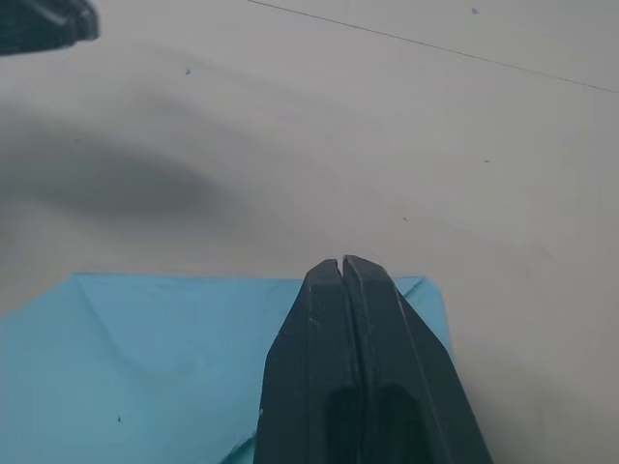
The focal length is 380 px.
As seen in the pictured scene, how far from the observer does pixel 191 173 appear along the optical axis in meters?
0.162

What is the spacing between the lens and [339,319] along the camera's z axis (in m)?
0.068

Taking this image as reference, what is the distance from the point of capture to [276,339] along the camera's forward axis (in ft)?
0.227

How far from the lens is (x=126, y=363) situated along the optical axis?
0.336 feet

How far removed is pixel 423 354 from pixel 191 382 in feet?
0.204

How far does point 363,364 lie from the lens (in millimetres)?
61

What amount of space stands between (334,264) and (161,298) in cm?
6.1

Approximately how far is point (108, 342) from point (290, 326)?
2.61 inches

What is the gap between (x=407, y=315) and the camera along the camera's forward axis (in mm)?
71

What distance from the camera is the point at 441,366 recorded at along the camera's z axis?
63 mm

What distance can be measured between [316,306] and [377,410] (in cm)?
2.1

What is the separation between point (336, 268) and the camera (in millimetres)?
86

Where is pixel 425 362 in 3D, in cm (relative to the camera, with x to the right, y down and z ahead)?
(1.9, 2.2, 6.2)

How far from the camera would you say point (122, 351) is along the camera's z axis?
4.12 inches

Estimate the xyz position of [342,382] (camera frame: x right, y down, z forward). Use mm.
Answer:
(5, 24, 58)

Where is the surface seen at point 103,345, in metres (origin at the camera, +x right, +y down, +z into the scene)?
(-0.058, 0.033, 0.107)

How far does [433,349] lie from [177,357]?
6.9cm

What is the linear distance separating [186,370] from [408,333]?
0.205ft
